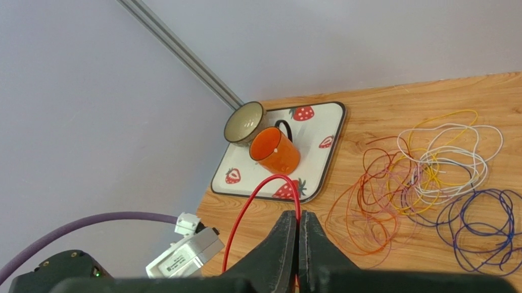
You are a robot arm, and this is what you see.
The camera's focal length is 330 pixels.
<question>Determine the physical width of the orange mug seen at column 273, row 150. Reply in plain English.</question>
<answer>My estimate is 9.0 cm.</answer>
